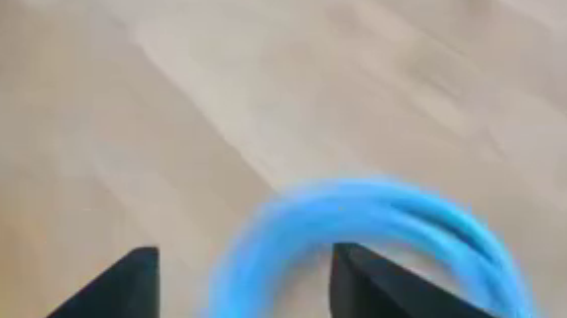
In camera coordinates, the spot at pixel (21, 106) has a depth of 0.46 m.
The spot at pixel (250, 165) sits 0.39 m from the camera.
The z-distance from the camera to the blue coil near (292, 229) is 0.35 m.
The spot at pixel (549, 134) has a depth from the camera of 0.36 m.
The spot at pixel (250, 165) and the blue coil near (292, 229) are 0.06 m apart.
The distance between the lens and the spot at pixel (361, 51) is 0.43 m.
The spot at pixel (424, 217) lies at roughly 0.34 m from the camera.
